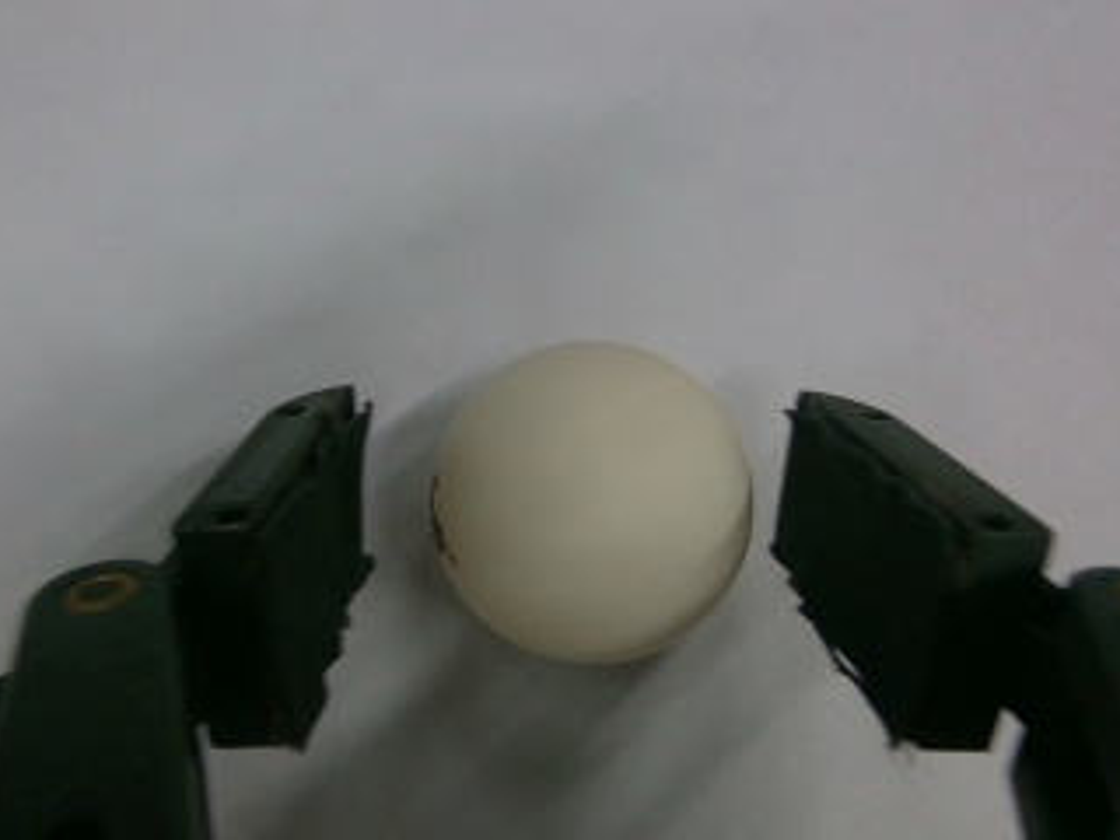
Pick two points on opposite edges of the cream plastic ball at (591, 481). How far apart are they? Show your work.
Real span ≈ 3.8 cm
Endpoints: (591, 344), (591, 663)
Span in pixels = 663 - 344 = 319 px
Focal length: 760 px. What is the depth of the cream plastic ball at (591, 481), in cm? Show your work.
Depth = focal length × real span / span in pixels = 760 × 3.8 / 319 = 9.1 cm
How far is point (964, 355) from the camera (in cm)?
13.3
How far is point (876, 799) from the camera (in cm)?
11.0
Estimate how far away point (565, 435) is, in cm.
8.1
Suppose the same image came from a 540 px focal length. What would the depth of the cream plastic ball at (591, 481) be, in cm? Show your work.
Depth = focal length × real span / span in pixels = 540 × 3.8 / 319 = 6.4 cm
